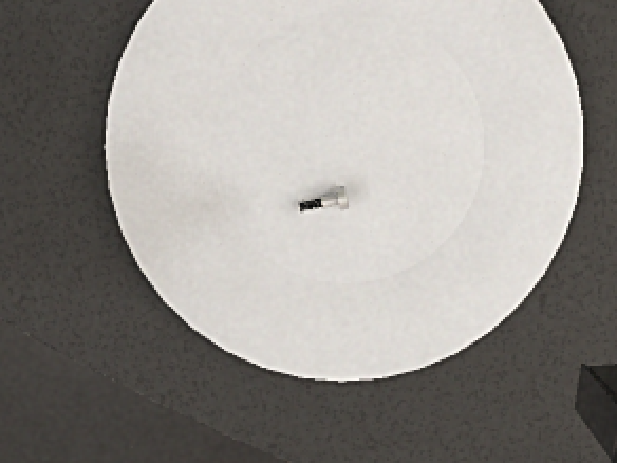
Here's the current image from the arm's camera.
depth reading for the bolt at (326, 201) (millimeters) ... 304
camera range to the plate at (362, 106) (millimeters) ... 302
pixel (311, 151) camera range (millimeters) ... 306
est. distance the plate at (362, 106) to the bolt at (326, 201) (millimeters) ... 49
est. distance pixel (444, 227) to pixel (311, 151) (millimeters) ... 78
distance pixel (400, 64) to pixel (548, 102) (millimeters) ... 76
